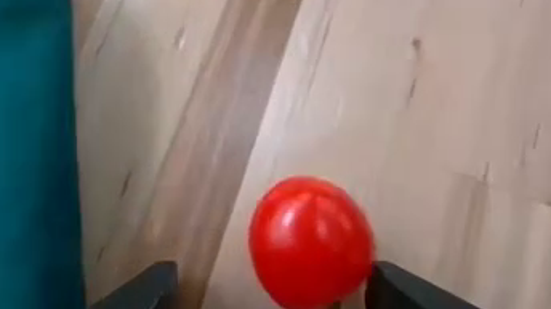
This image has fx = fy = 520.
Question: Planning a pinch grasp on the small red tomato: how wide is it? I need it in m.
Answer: roughly 0.025 metres

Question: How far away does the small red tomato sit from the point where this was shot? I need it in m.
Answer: The small red tomato sits about 0.101 metres away.

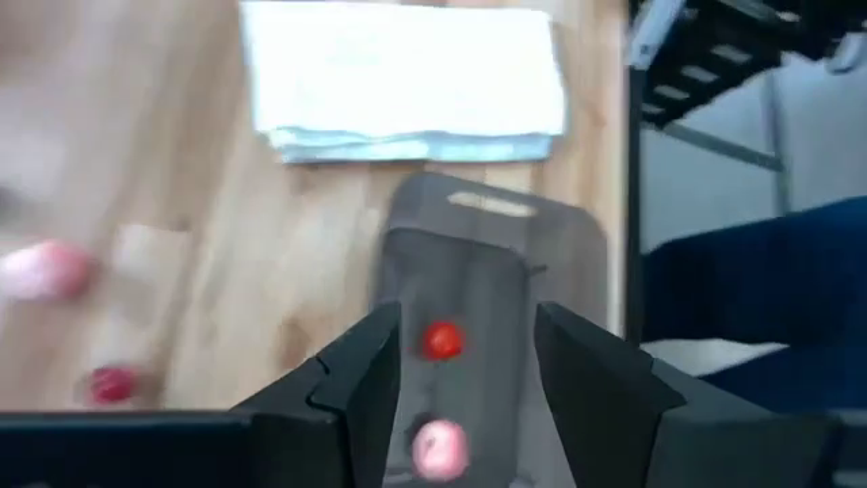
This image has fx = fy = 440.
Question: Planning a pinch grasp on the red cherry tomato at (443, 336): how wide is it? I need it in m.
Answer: roughly 0.025 metres

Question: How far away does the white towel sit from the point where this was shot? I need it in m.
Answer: The white towel sits about 0.329 metres away.

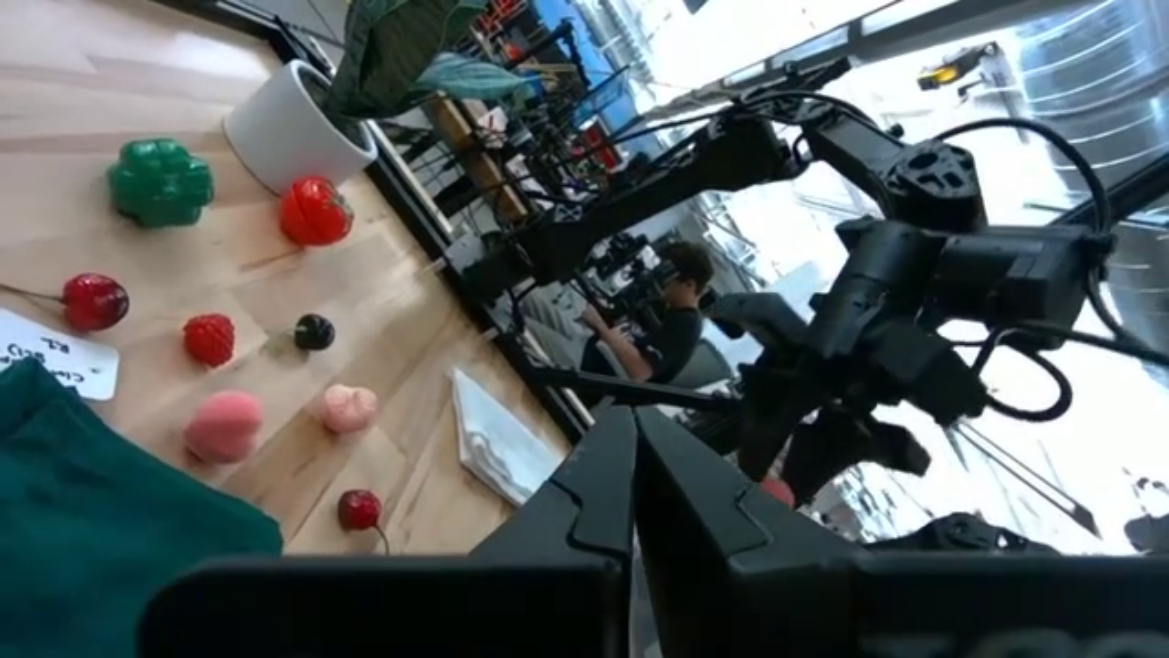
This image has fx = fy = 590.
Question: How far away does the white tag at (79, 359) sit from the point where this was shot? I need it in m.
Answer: The white tag at (79, 359) sits about 0.246 metres away.

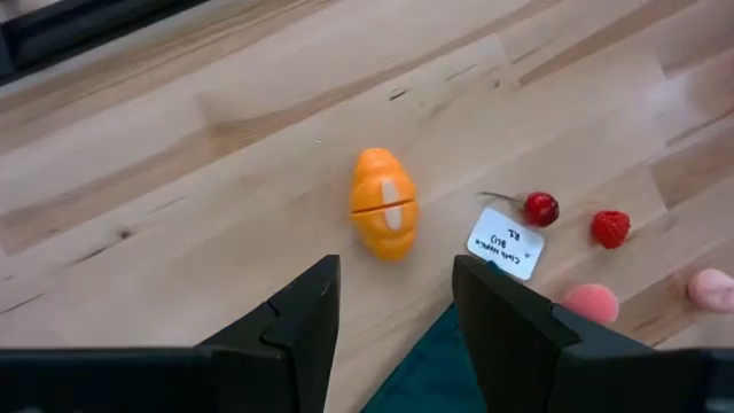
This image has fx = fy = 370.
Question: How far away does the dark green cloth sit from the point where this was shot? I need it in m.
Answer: The dark green cloth sits about 0.246 metres away.

